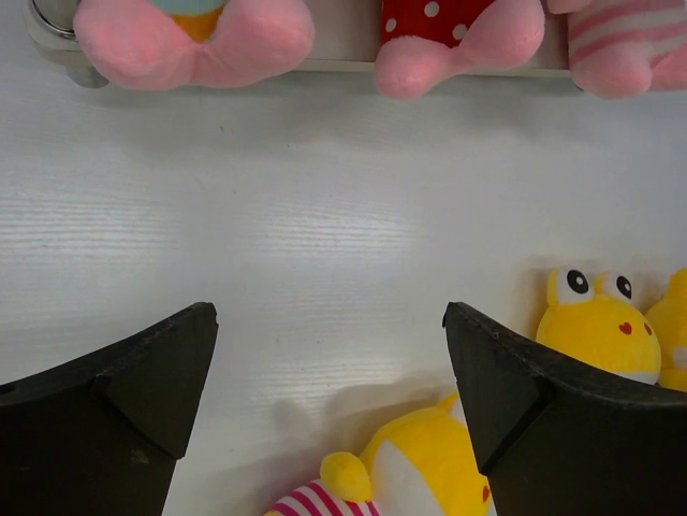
the surface at 170,384 to the surface at 254,237 dist (m): 0.20
range the surface at 317,449 to the surface at 123,456 (m): 0.25
farther from camera (the surface at 170,384 vs the surface at 173,157): surface at 173,157
Distance (the surface at 486,173, the surface at 117,445) (m): 0.37
distant one of the surface at 317,449, the surface at 123,456: surface at 317,449
depth reading for the surface at 486,173 (m): 0.39
